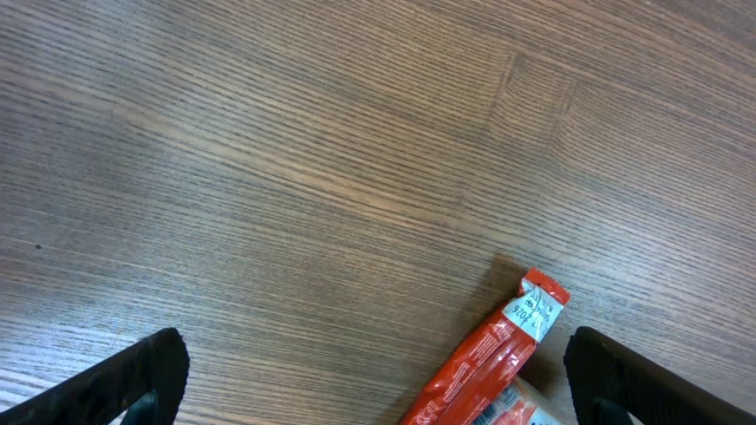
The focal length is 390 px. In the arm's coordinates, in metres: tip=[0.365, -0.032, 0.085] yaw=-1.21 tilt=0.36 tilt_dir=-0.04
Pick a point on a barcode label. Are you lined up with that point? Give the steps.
Barcode label: pixel (504, 401)
Where the gripper would land: (349, 257)
Error right in the image ≈ 0.083 m
Error up in the image ≈ -0.078 m
Image right, in the arm's axes = (cos(yaw), sin(yaw)) = (cos(-1.21), sin(-1.21)) = (0.353, -0.936)
Image up, in the arm's axes = (-sin(yaw), cos(yaw)) = (0.936, 0.353)
Move = error right × image right + error up × image up = 0.083 × (0.353, -0.936) + (-0.078) × (0.936, 0.353) = (-0.044, -0.105) m
Target = tip + move = (0.365, -0.032) + (-0.044, -0.105) = (0.321, -0.137) m
Distance to move = √((-0.044)² + (-0.105)²) = 0.114 m
Lined up (within 0.02 m)? 0.114 ≥ 0.02, so no
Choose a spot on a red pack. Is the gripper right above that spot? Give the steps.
Red pack: pixel (476, 373)
Where the gripper would land: (349, 257)
Error right in the image ≈ 0.066 m
Error up in the image ≈ -0.061 m
Image right, in the arm's axes = (cos(yaw), sin(yaw)) = (cos(-1.21), sin(-1.21)) = (0.353, -0.936)
Image up, in the arm's axes = (-sin(yaw), cos(yaw)) = (0.936, 0.353)
Move = error right × image right + error up × image up = 0.066 × (0.353, -0.936) + (-0.061) × (0.936, 0.353) = (-0.034, -0.083) m
Target = tip + move = (0.365, -0.032) + (-0.034, -0.083) = (0.331, -0.115) m
Distance to move = √((-0.034)² + (-0.083)²) = 0.090 m
Lined up (within 0.02 m)? 0.090 ≥ 0.02, so no
